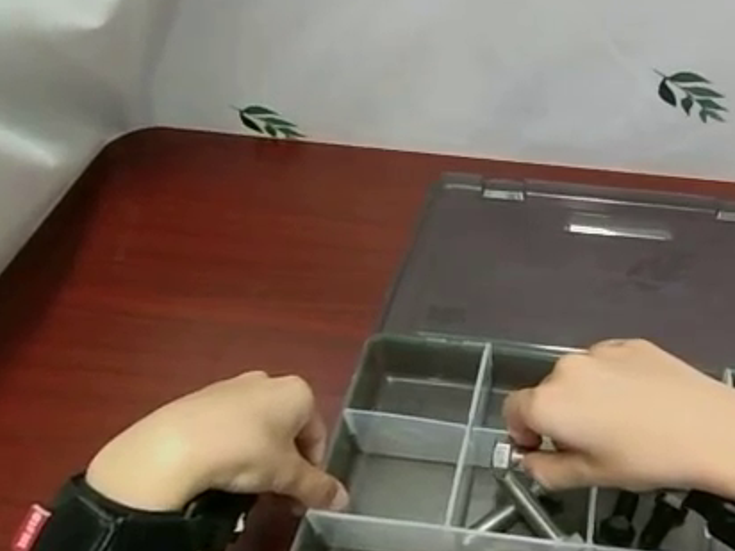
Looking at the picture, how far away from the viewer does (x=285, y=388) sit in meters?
0.426

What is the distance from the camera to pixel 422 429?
49.6 cm

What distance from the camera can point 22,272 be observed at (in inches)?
25.86

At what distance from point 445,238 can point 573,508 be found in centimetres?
27.9

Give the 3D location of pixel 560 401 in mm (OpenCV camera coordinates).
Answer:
(83, 61, 350)

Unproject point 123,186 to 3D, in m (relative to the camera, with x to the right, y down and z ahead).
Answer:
(-0.188, -0.079, 0.714)

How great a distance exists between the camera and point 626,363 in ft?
1.163

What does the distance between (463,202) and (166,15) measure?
265 mm

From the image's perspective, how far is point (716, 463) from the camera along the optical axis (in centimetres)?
30.8

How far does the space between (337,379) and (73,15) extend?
0.297 meters

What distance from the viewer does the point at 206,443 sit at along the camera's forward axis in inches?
14.97

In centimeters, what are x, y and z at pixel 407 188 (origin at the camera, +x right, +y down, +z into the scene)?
(3.4, -8.0, 69.2)

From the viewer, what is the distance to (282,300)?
61.5 cm

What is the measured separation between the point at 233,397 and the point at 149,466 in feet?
0.157

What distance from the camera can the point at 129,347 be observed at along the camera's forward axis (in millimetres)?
603

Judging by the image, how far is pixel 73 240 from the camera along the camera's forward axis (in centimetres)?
67.5
